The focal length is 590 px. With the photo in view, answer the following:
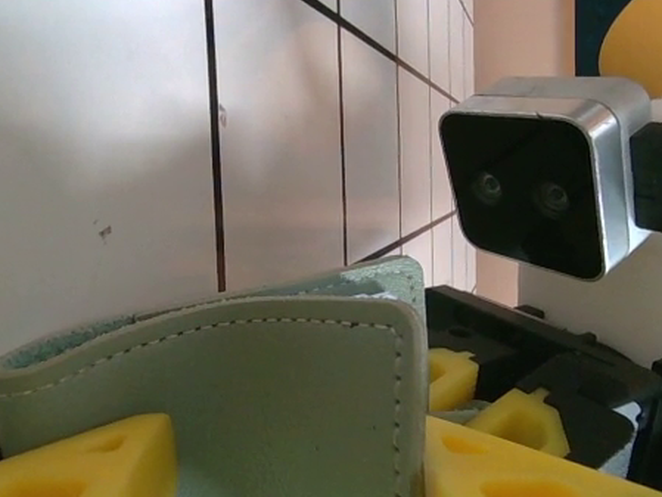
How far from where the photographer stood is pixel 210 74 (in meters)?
0.137

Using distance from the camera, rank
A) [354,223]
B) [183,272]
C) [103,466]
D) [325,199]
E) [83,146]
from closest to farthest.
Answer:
[103,466] → [83,146] → [183,272] → [325,199] → [354,223]

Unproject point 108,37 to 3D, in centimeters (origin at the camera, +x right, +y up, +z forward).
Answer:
(-4.1, 3.9, 10.3)

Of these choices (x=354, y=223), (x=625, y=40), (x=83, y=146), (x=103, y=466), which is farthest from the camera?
(x=625, y=40)

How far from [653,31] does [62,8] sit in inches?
29.48

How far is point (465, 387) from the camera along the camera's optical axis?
0.148 m

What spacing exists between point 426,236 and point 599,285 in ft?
0.796

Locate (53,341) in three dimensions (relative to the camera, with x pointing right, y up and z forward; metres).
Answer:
(-0.045, -0.015, 0.090)

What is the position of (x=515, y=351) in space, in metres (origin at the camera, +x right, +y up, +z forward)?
(0.049, -0.028, 0.163)

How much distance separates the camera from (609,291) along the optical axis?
167 millimetres

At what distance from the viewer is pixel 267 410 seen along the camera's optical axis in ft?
0.281

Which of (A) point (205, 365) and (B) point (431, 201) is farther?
(B) point (431, 201)

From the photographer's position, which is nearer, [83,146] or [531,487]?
[531,487]

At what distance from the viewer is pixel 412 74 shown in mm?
358

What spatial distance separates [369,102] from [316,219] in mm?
87

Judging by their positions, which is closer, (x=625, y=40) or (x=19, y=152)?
(x=19, y=152)

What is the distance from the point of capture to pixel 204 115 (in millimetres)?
134

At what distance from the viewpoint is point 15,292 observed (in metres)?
0.085

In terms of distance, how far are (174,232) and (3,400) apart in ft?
0.175

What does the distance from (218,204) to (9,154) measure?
0.063 metres

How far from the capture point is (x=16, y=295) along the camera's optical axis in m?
0.085

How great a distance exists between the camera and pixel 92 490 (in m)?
0.067

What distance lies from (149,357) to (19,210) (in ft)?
0.099
